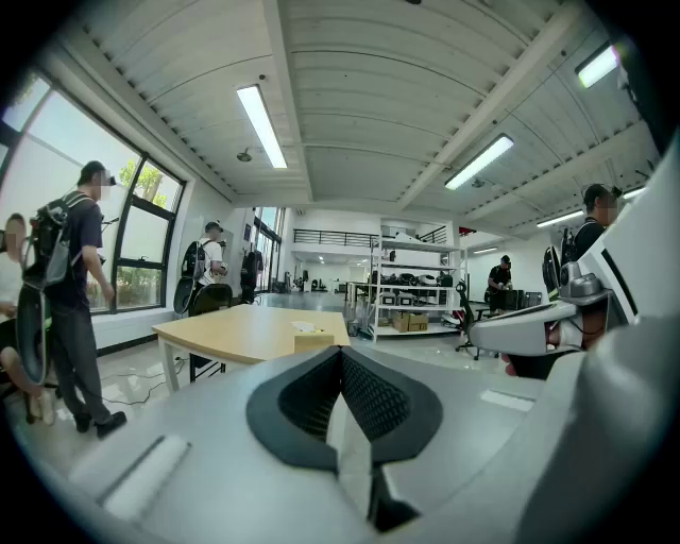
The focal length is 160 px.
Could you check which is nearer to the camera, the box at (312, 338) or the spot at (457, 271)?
The box at (312, 338)
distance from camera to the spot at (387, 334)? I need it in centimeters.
247.8 cm
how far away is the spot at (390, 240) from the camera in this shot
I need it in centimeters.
256.9 cm
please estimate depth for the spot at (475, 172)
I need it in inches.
56.6 in
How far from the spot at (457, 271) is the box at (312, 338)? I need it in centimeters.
352.0 cm
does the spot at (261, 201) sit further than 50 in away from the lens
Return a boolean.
True
